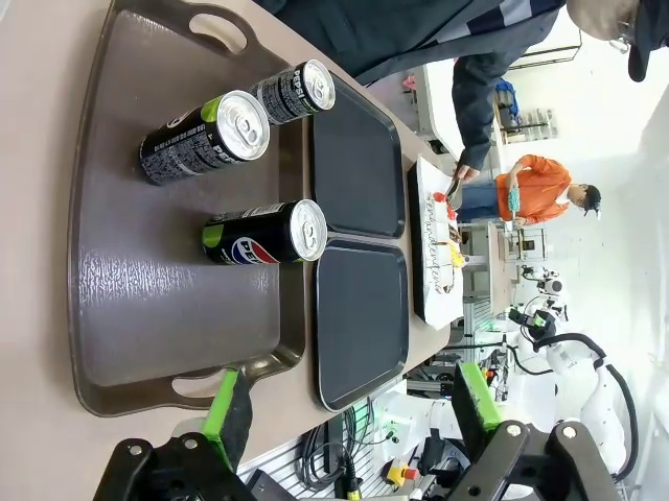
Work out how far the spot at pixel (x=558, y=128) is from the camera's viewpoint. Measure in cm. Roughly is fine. The depth is 358 centimeters.
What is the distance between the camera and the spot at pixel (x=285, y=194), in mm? It's 463 millimeters away.
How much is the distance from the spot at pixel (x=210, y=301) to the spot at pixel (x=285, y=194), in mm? Around 172 millimeters.
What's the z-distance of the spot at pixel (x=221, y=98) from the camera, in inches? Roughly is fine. About 9 inches from the camera.
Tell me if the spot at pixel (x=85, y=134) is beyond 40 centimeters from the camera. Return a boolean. False
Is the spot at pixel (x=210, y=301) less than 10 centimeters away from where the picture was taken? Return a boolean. False
